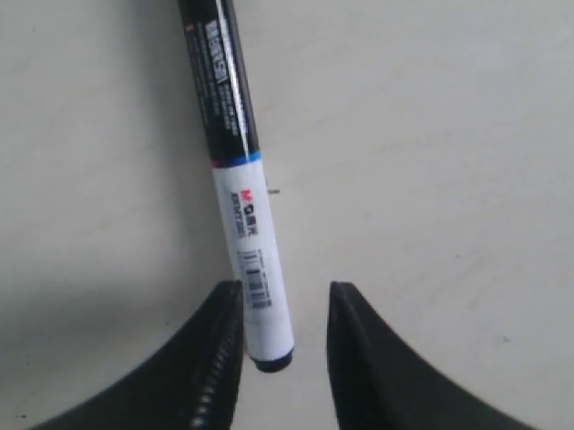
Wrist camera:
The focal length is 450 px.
Is the surface at column 53, row 363 nearer the camera than the marker @ column 247, row 226, or is it the reverse?
the marker @ column 247, row 226

Please tell me the depth of the surface at column 271, row 178 as seen from the camera.
141 millimetres

Could you tell me how far apart the marker @ column 247, row 226 and the surface at column 73, row 48 really are?
70 millimetres

Depth of the surface at column 105, row 46 from the viewer?
126 millimetres

Check whether the distance from the camera to the surface at column 126, row 353 is below 75 millimetres. Write 1 for yes and 0 for no.
0

